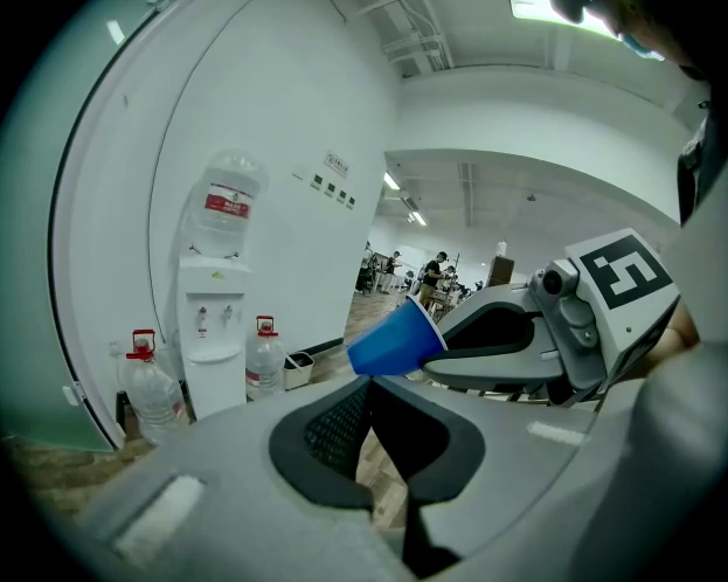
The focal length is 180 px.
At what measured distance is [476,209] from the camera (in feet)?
13.71

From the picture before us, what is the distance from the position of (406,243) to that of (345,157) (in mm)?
4270

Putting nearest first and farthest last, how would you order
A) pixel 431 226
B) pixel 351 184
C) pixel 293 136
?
pixel 293 136 → pixel 351 184 → pixel 431 226

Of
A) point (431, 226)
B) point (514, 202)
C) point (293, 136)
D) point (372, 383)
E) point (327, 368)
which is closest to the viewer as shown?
point (372, 383)

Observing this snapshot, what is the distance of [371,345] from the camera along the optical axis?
14.8 centimetres

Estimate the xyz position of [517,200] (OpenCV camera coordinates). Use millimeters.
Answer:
(3569, -2135, 3085)

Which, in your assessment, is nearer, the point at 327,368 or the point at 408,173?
the point at 327,368

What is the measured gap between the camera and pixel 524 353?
91 mm

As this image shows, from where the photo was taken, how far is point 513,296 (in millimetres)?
125

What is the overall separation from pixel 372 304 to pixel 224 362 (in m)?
3.54

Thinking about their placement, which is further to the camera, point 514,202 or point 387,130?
point 514,202

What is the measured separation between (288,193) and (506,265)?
1.57 metres

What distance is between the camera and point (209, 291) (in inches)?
22.05

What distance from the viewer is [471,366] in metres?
0.10

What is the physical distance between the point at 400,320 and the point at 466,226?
5.96 metres

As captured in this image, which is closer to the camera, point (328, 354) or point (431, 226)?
point (328, 354)

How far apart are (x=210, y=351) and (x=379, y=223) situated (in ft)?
15.86

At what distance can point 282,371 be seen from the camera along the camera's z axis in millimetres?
1008

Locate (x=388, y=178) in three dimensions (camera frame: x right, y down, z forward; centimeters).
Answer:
(54.2, -253.2, 355.2)

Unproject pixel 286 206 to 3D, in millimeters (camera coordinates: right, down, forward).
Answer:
(-479, -527, 989)

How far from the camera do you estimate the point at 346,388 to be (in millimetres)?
87

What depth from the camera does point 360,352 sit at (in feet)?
0.49

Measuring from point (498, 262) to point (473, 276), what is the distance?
410.3 cm
